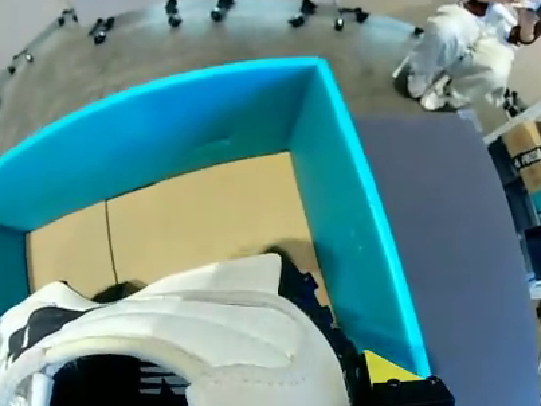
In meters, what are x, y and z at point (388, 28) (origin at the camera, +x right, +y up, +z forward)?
(0.718, 1.264, 1.594)

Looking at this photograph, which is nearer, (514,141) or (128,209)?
(128,209)

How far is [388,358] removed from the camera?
0.156 metres

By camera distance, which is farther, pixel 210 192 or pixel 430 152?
pixel 430 152

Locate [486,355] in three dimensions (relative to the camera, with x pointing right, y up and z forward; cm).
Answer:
(27.6, -19.5, 24.8)

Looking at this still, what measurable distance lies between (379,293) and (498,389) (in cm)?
32.1

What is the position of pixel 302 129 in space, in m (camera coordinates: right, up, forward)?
(0.026, 0.064, 0.239)

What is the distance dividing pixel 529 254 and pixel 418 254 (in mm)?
1141

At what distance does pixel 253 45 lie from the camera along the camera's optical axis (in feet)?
4.586

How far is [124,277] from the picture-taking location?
0.257m

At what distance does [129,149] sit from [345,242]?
0.629 ft

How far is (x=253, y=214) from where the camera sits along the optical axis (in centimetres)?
28.4

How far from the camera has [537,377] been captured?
234 mm

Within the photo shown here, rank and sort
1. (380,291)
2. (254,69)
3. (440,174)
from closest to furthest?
1. (380,291)
2. (254,69)
3. (440,174)

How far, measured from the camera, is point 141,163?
0.243m

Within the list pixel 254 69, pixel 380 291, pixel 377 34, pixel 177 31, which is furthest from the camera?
pixel 377 34

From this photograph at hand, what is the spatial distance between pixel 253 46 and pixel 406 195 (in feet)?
4.618

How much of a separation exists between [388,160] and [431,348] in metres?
0.234

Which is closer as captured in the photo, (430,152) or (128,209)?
(128,209)

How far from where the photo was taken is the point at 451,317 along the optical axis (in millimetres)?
264

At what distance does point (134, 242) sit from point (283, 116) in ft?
0.619

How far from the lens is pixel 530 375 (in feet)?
0.773

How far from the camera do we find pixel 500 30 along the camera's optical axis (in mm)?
850
